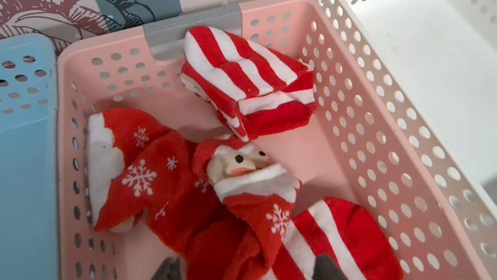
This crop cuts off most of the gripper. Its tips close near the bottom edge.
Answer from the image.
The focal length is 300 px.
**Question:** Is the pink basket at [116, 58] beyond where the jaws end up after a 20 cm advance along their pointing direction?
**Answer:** No.

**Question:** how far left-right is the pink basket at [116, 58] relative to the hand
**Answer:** Left: 10.2 cm.

